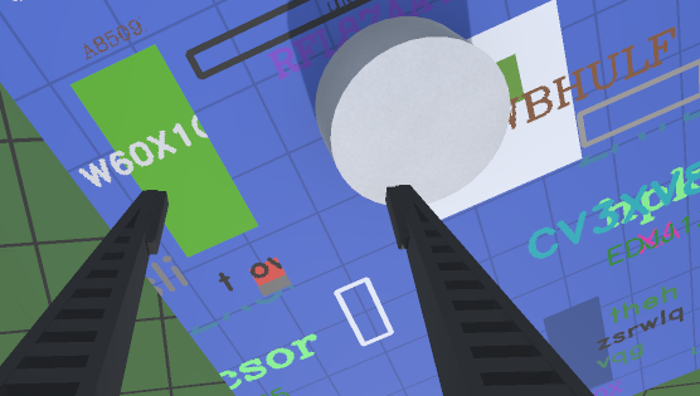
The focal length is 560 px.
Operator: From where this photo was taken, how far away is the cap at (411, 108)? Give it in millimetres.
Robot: ~148 mm
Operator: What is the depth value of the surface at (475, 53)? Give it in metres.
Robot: ~0.145 m
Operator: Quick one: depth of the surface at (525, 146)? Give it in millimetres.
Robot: ~190 mm
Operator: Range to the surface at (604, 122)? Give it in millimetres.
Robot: ~193 mm
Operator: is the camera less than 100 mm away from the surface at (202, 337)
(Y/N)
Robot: N
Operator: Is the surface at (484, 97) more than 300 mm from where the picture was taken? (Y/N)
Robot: N
